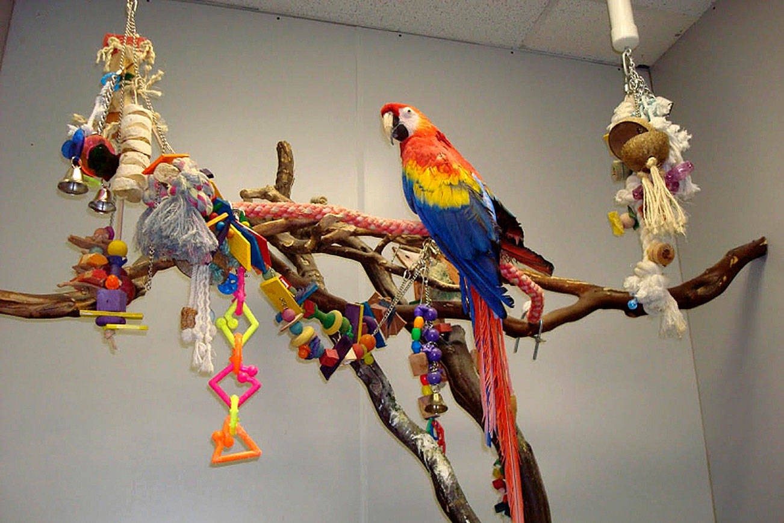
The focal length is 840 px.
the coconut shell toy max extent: 2 ft
